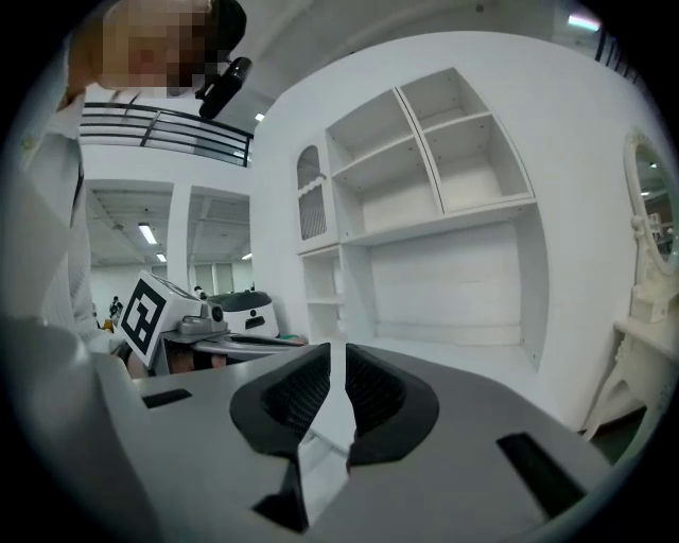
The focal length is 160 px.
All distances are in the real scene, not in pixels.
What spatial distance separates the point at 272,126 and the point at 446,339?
2.71 meters

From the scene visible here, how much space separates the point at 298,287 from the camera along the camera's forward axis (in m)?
1.30

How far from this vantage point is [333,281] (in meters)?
1.02

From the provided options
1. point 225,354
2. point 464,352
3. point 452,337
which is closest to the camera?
point 225,354

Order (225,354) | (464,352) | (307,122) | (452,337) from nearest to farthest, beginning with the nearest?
(225,354) → (464,352) → (452,337) → (307,122)

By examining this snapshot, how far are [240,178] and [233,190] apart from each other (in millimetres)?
213

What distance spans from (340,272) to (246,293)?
30.08 inches

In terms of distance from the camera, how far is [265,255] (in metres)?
1.65

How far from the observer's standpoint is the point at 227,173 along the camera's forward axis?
1686 mm

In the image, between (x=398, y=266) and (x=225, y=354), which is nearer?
(x=225, y=354)

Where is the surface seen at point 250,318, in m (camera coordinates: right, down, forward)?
(-0.666, 0.376, 1.094)

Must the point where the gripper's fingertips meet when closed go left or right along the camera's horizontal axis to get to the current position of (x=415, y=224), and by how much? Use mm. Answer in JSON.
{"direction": "right", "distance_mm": 254}

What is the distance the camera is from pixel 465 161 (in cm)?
52.2

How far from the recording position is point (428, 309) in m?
0.68

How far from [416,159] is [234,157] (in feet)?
8.69

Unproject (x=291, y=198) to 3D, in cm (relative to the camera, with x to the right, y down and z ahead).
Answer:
(-42.1, -61.9, 131.4)

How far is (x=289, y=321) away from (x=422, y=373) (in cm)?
150.6

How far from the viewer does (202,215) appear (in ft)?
7.22

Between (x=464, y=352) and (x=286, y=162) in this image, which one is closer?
(x=464, y=352)

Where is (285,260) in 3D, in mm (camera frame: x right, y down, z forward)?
(-479, -78, 1401)

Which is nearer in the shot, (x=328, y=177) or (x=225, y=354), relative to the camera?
(x=225, y=354)

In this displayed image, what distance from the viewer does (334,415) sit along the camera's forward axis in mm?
339

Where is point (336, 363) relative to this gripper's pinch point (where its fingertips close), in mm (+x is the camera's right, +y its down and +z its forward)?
(-2, 343, 509)

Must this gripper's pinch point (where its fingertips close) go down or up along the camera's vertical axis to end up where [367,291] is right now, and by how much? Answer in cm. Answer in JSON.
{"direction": "down", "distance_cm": 5.9}

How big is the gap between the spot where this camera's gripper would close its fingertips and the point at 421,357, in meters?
0.63

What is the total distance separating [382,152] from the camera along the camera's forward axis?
1.748 ft

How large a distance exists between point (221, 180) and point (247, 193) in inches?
15.49
